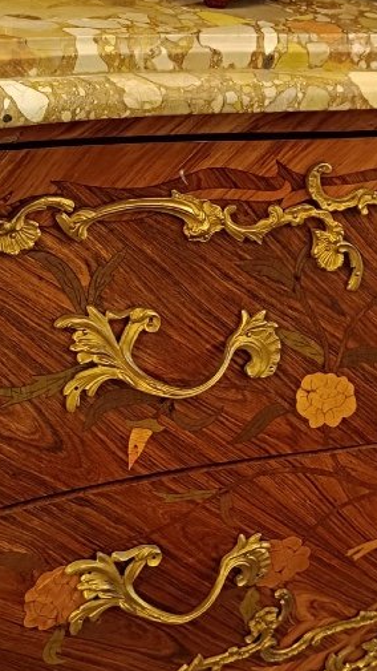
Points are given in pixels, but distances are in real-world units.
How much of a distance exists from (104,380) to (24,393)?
0.06 meters

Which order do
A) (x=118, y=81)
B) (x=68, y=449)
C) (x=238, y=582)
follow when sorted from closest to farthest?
1. (x=118, y=81)
2. (x=68, y=449)
3. (x=238, y=582)

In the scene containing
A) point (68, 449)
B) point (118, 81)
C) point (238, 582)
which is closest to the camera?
point (118, 81)

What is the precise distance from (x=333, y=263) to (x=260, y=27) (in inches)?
7.1

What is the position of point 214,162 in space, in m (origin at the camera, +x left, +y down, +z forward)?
(-0.02, -0.12, 0.75)

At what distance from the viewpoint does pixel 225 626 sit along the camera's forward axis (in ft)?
3.15

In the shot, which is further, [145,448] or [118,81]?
[145,448]

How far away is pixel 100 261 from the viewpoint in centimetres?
75

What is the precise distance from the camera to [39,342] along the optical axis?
2.44 feet

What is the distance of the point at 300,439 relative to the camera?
0.90 m

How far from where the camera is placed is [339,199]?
811 mm

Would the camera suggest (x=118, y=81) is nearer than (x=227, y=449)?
Yes

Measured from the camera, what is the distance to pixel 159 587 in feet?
2.95

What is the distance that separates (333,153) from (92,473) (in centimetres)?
29

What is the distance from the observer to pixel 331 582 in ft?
3.27

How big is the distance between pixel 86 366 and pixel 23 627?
0.22 metres

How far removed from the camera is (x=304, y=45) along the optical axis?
0.74 m

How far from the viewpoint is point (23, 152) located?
69cm

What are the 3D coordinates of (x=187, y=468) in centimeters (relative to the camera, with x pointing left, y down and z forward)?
(0, 10, 86)

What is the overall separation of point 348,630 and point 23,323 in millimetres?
490

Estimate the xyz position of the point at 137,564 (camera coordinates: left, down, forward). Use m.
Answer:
(0.04, 0.18, 0.87)

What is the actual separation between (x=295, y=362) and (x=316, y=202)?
128mm

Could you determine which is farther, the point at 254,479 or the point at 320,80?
the point at 254,479
